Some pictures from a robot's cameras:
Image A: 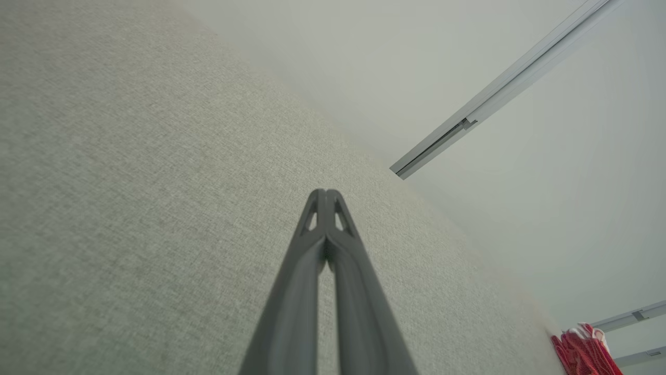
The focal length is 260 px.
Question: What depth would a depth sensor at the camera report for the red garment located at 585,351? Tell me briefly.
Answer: Roughly 15.1 inches from the viewpoint.

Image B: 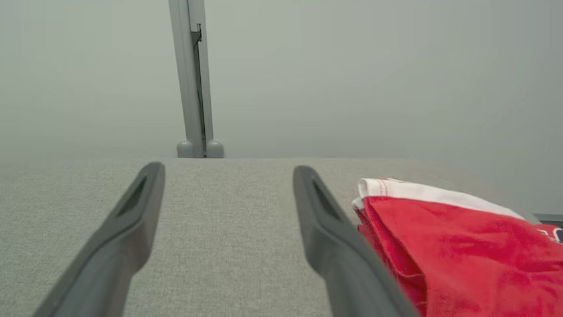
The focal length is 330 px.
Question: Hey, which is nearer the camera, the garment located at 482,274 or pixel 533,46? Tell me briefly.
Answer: That's the garment located at 482,274.

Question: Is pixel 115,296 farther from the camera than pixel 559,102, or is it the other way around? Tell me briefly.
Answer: Pixel 559,102.

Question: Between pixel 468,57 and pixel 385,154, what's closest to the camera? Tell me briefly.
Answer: It looks like pixel 468,57 is nearer.

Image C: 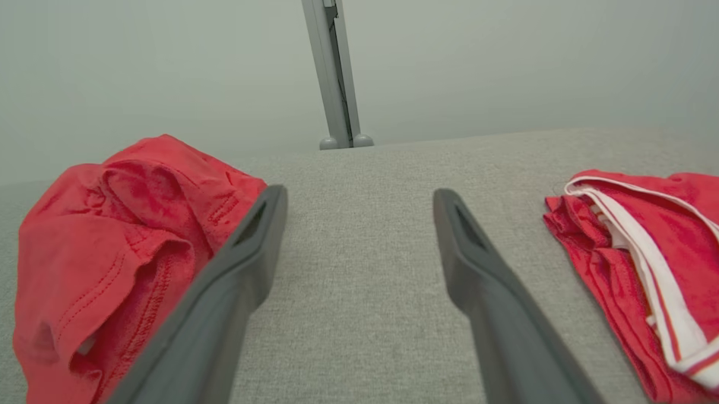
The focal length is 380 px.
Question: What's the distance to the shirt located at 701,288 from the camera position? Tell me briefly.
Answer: Estimated at 8.2 inches.

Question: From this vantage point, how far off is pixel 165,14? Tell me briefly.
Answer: 25.1 inches.

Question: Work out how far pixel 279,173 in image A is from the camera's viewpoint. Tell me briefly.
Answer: Around 9.6 inches.

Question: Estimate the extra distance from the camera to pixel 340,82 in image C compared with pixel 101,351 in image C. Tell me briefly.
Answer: 19.9 inches farther.

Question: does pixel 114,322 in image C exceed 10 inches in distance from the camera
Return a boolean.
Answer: false

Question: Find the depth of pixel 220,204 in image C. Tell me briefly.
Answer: I'd estimate 8.6 inches.

